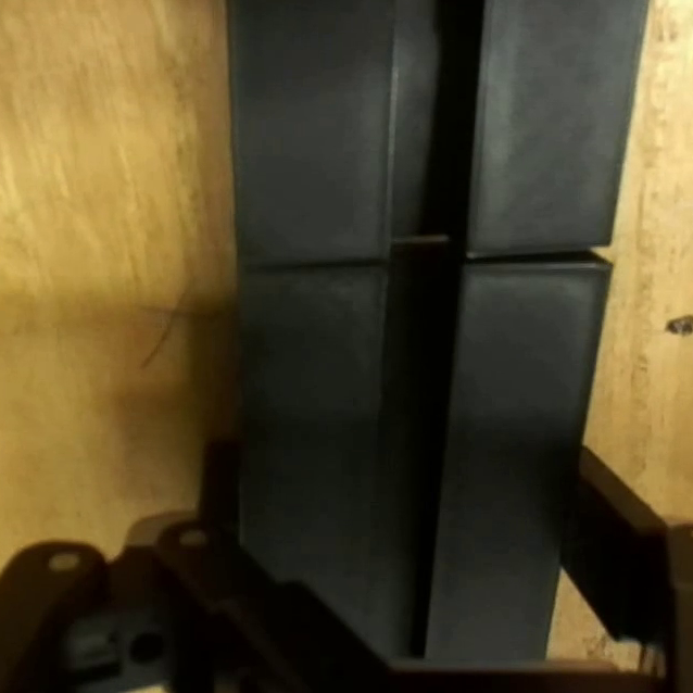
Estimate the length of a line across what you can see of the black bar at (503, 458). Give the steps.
Real size ≈ 2.4 cm
Endpoints: (445, 452), (574, 466)
Apparent size = √((574 − 445)² + (466 − 452)²) = 130 px
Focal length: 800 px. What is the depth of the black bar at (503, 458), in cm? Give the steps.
Distance from the camera = focal length × real size / apparent size = 800 × 2.4 / 130 = 14.8 cm
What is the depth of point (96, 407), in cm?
15.8
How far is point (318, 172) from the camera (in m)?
0.120
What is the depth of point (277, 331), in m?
0.130
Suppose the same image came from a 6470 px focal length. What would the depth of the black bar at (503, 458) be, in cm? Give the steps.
Distance from the camera = focal length × real size / apparent size = 6470 × 2.4 / 130 = 119.4 cm
